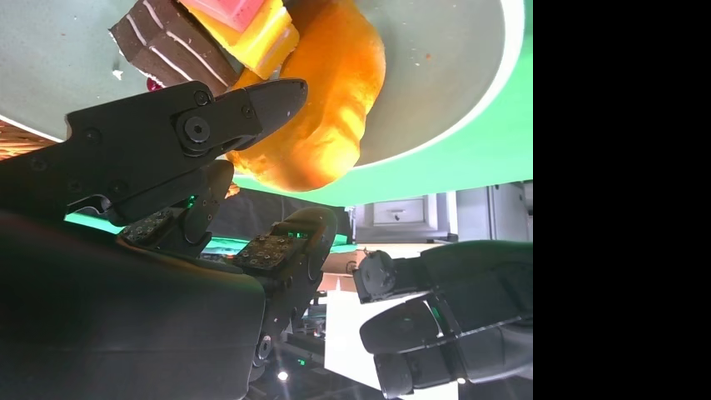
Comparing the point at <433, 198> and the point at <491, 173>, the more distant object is the point at <433, 198>.
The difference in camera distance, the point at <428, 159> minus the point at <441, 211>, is -58.0 inches.
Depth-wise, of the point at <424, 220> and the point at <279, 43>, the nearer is the point at <279, 43>.
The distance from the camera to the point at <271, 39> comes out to 5.2 inches.
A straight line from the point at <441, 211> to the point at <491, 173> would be 62.7 inches long.
